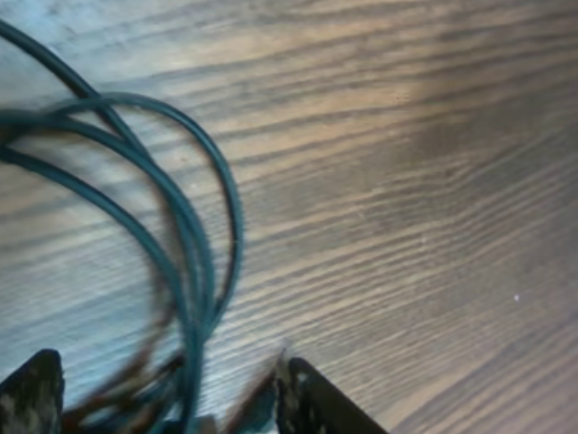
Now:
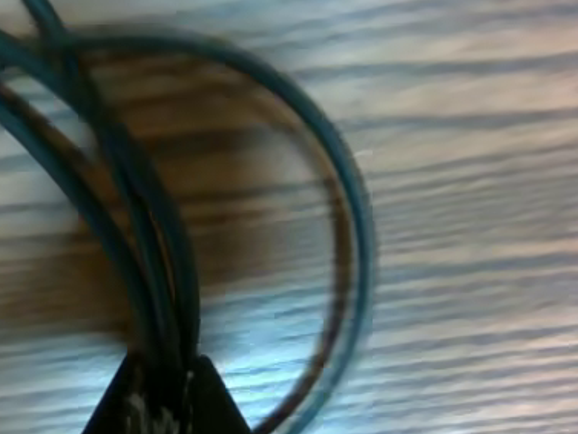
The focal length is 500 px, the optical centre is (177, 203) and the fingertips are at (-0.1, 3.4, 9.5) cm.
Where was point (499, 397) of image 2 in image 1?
[291, 313]
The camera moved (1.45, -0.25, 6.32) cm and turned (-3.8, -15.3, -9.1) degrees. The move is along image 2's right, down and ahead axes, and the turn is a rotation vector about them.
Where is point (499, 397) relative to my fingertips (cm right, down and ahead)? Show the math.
In image 1: (291, 313)
Lens distortion: small
With the camera's turn undone = (291, 313) rotated by (3.8, 15.3, 9.1) degrees = (422, 317)
Disparity in y = 317 − 397 = -80 px
Pixels from centre = 317 − 203 = 114 px
Depth = (focal length × move down − pixels from centre × move ahead) / disparity = (500 × (-0.25) − 114 × 6.32) / (-80) = (-125 − 720.48) / (-80) = -845.48 / (-80) = 10.6 cm
Right of the camera = (x − centre x) × depth / focal length = (499 − 177) × 10.6 / 500 = 6.8 cm
Down from the camera = (y − centre y) × depth / focal length = (397 − 203) × 10.6 / 500 = 4.1 cm
From the fingertips = (right, down, depth) − fingertips = (6.8, 4.1, 10.6) − (-0.1, 3.4, 9.5) = (6.9, 0.7, 1.1) cm
Between the fingers? no
